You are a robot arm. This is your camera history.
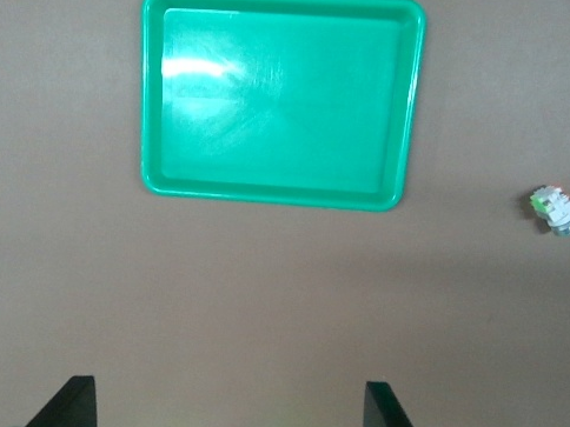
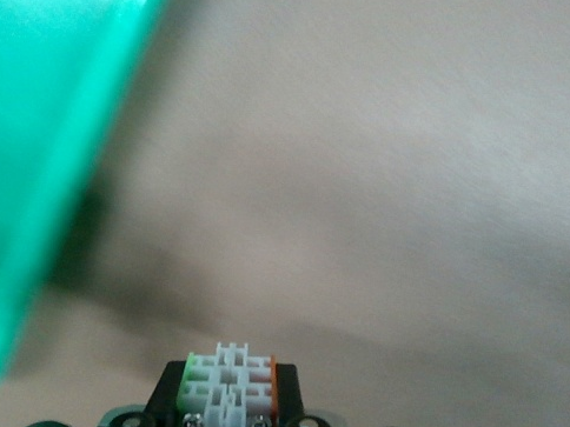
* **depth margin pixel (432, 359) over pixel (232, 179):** 1.4 inches
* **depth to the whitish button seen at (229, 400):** 5.1 inches
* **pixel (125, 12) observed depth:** 6.0 inches
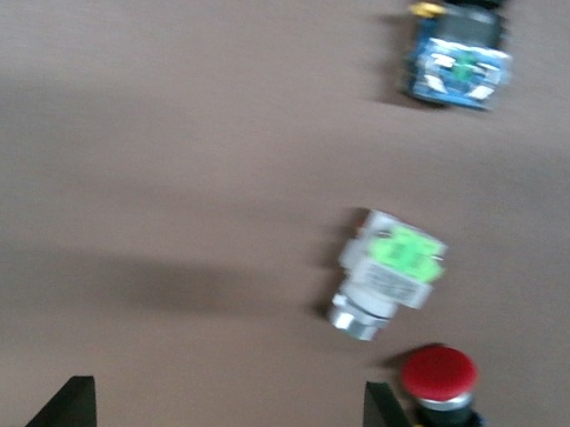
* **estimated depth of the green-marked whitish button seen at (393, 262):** 8.6 inches
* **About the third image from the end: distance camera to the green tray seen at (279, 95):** 23.2 inches
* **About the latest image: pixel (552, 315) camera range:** 10.4 inches
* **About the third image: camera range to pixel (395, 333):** 10.3 inches
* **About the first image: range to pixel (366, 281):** 25.2 inches
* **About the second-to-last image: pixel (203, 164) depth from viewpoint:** 7.4 inches
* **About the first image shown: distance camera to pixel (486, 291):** 25.3 inches
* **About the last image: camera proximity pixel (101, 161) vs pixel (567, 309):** pixel (101, 161)
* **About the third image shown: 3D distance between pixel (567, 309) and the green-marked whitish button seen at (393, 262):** 4.8 inches
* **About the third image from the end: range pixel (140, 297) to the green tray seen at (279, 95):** 13.5 inches
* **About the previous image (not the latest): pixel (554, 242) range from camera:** 8.4 inches
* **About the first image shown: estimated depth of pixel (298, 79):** 23.0 inches
